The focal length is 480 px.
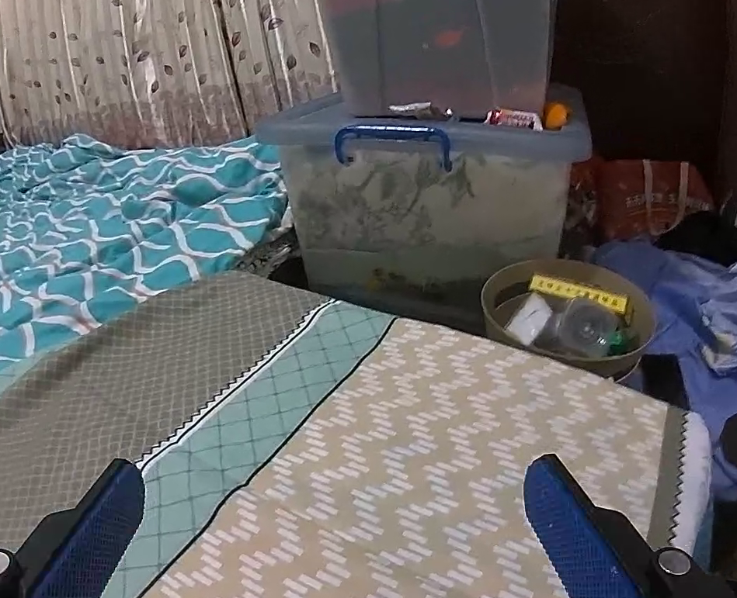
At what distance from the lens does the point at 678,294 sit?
0.758m

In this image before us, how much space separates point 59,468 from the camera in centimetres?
34.0

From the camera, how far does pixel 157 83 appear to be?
4.813ft

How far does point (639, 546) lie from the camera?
0.234 feet

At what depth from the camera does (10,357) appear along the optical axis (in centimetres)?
47.9

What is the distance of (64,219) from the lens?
0.990 m

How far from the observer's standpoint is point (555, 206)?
587 mm

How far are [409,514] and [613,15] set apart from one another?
143.5 centimetres

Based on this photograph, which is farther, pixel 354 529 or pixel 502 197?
pixel 502 197

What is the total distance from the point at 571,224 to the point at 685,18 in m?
0.764

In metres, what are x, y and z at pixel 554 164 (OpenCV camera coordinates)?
(0.233, -0.170, 0.548)

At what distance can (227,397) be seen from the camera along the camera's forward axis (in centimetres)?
41.6

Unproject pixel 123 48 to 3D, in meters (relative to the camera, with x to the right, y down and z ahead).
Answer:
(-0.856, -0.927, 1.386)

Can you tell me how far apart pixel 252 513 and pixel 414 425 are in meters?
0.144

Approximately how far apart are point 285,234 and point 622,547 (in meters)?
0.770

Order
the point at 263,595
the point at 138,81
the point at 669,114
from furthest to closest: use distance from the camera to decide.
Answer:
the point at 138,81, the point at 669,114, the point at 263,595

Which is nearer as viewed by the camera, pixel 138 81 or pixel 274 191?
pixel 274 191
